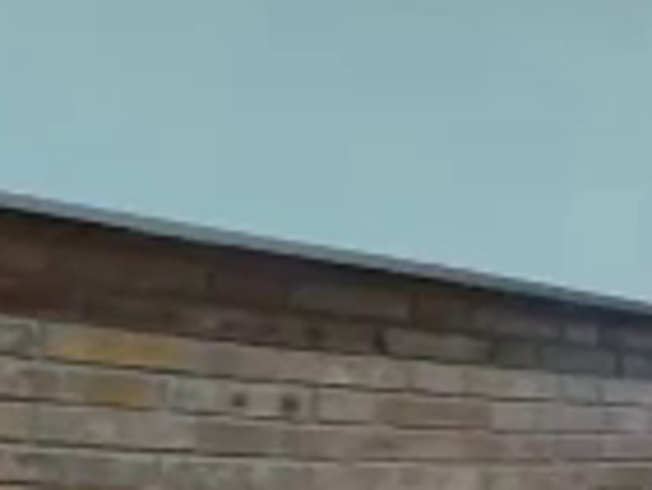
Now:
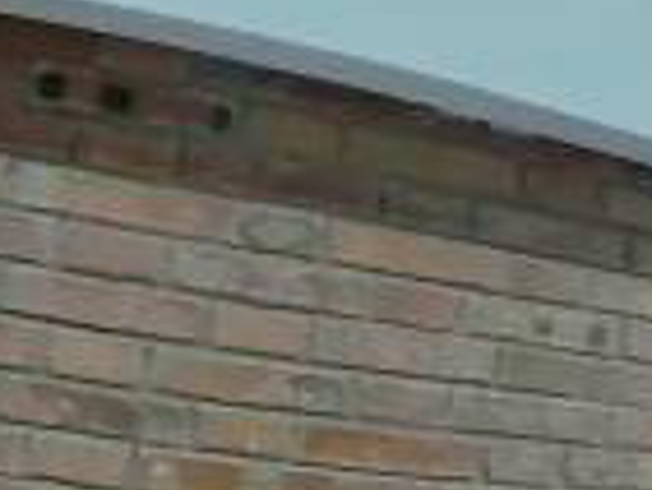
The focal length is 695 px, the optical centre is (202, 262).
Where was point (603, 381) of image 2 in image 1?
[299, 441]
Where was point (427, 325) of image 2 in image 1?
[133, 406]
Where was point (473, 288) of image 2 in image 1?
[173, 372]
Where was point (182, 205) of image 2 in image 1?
out of view
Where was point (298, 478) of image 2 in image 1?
out of view
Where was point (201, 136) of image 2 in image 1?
out of view
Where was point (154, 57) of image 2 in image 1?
out of view
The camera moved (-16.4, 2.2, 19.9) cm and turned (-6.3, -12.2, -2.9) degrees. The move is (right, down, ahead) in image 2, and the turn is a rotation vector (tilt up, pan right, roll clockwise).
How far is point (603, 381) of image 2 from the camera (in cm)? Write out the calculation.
Same point in image 1: (299, 441)
Lens distortion: too large to triangulate
Depth ≈ 85.1 cm
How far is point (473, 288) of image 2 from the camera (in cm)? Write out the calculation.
Same point in image 1: (173, 372)
Lens distortion: too large to triangulate
Depth ≈ 82.5 cm
